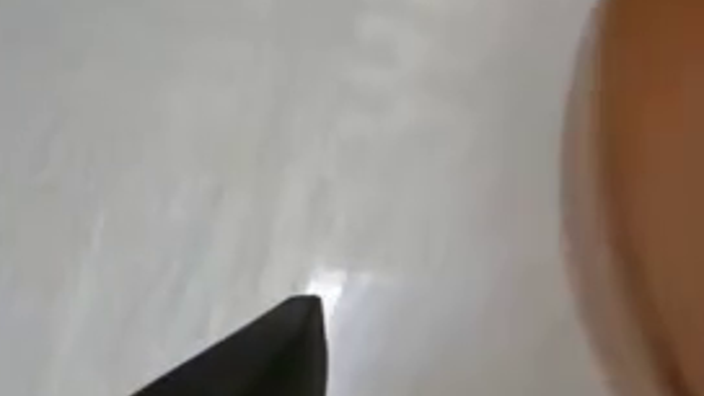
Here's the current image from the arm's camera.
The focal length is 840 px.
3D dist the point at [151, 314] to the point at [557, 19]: 18.8 cm
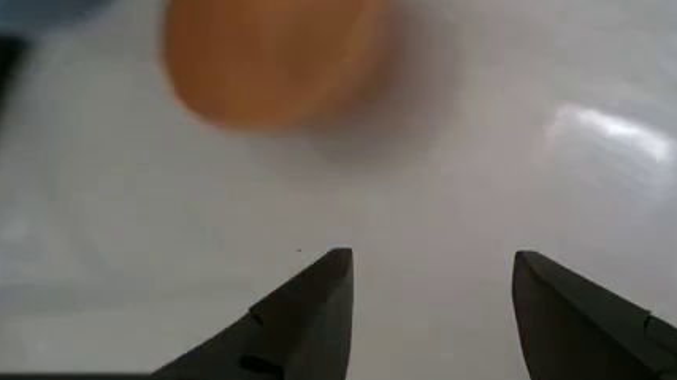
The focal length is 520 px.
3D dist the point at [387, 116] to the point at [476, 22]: 7.1 cm
